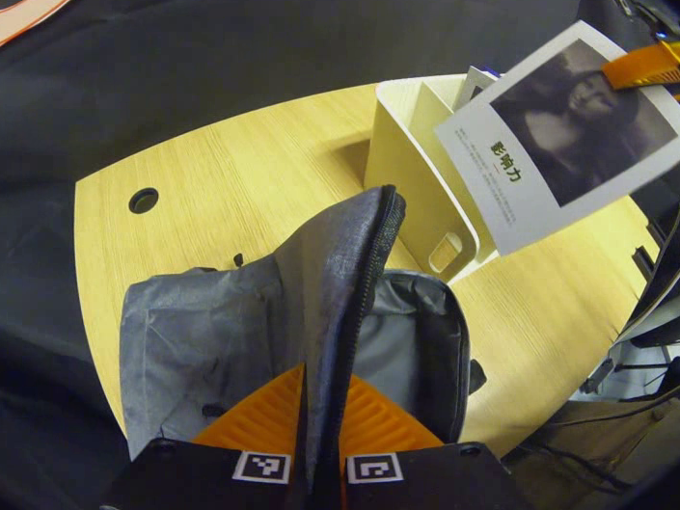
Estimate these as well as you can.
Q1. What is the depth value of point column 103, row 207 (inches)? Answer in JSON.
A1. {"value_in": 17.0}

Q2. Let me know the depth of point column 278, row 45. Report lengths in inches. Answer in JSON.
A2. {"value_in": 16.3}

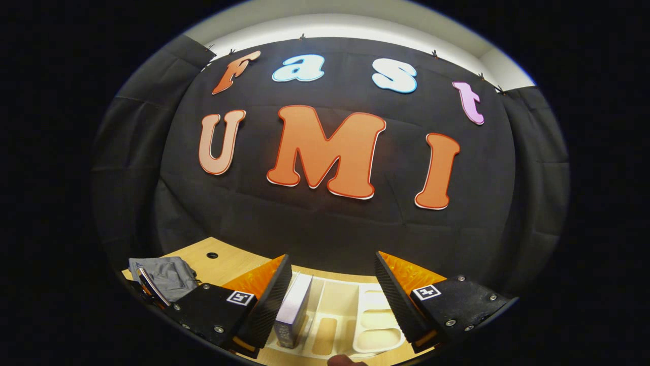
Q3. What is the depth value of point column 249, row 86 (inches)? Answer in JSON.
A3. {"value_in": 19.7}

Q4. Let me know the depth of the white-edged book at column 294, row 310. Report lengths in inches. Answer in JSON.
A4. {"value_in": 6.5}

